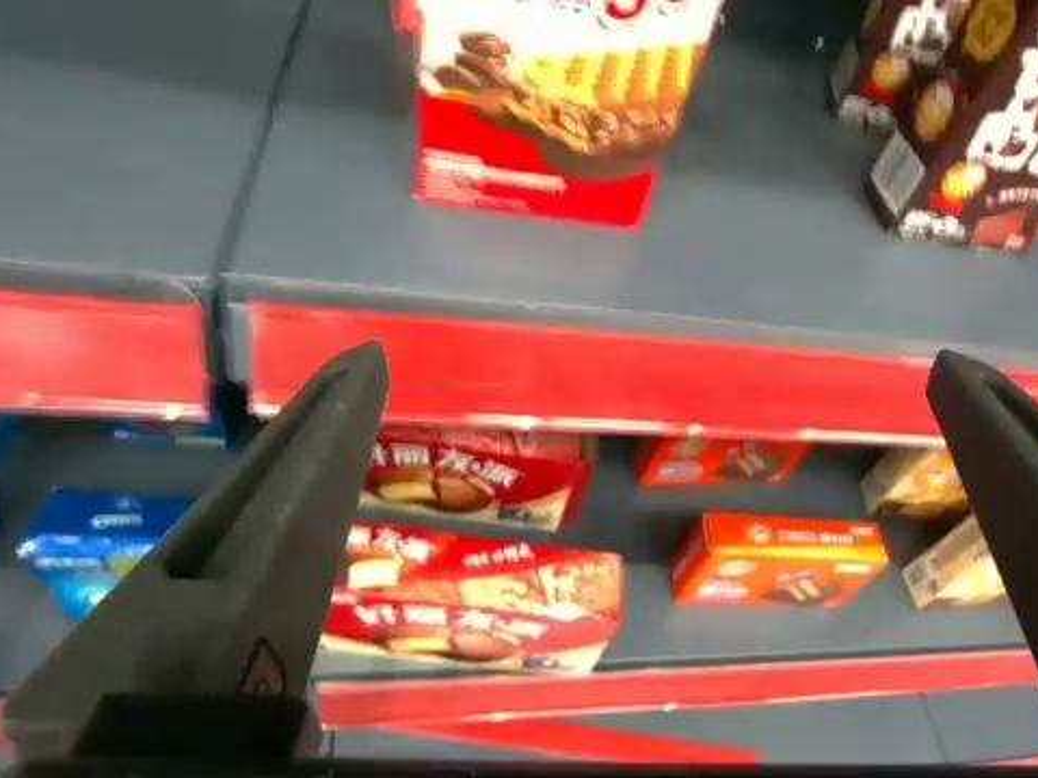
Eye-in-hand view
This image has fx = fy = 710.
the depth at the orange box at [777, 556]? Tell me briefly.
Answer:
I'd estimate 61.7cm.
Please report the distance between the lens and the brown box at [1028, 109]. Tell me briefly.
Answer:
Looks like 32.0cm.
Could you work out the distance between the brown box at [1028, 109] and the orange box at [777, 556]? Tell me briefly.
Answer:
40.8cm
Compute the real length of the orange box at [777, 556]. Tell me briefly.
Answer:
I'd say 19.5cm.
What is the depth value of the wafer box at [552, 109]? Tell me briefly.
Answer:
Estimated at 27.2cm.
